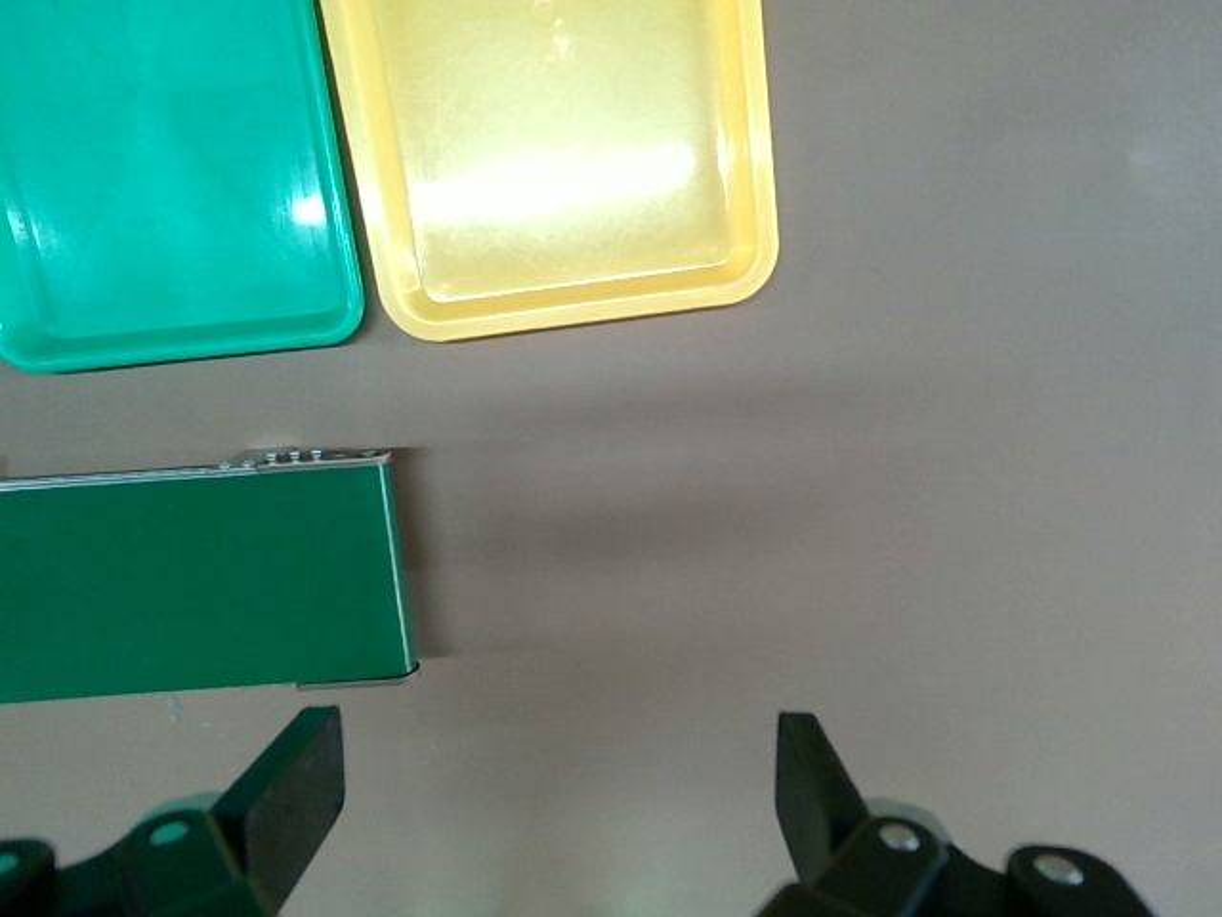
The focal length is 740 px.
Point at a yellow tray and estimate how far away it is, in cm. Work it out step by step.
Location: (575, 161)
Endpoints: (354, 173), (773, 140)
Size in pixels = √((773 - 354)² + (173 - 140)²) = 420 px
True size ≈ 26.7 cm
Distance = focal length × true size / size in pixels = 740 × 26.7 / 420 = 47.0 cm
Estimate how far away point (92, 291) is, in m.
0.50
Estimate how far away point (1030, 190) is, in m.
0.51
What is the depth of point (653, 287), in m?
0.50
